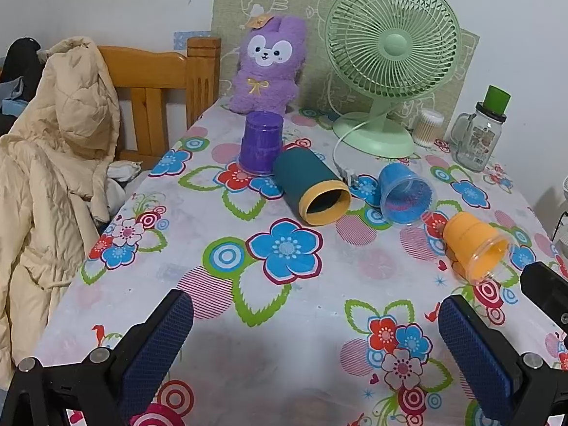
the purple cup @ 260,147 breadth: 6cm
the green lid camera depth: 50cm
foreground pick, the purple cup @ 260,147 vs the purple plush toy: the purple cup
